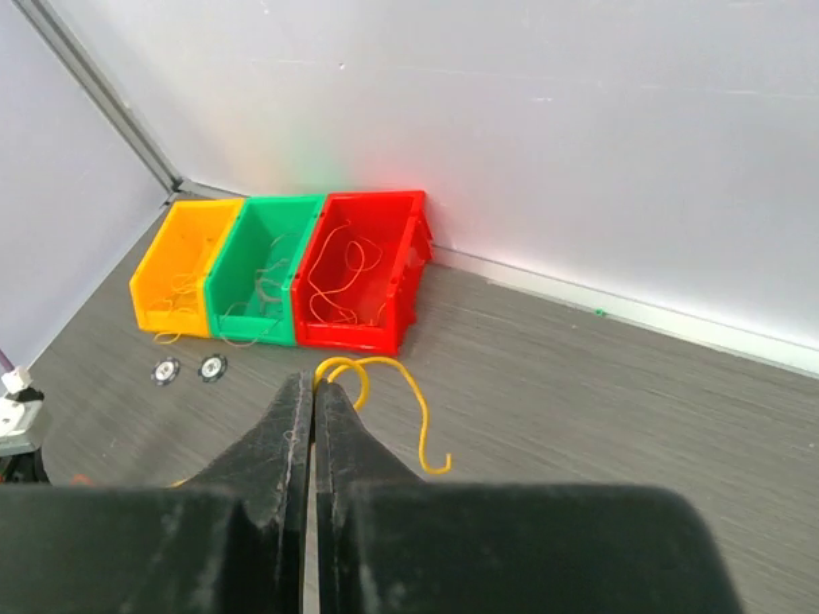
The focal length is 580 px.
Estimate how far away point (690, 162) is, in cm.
41.7
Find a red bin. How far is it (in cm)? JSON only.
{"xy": [367, 255], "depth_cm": 70.5}
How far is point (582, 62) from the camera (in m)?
0.403
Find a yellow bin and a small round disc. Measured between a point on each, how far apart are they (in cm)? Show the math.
Yellow bin: pixel (169, 302), depth ≈ 78.8 cm
Small round disc: pixel (213, 366), depth ≈ 71.9 cm
Offset across the image ≈ 11.0 cm
Depth offset = 78.8 − 71.9 = 6.9 cm
Distance = √(offset across the image² + depth offset²) = √(11.0² + 6.9²) = 13.0 cm
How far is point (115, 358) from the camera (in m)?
0.798
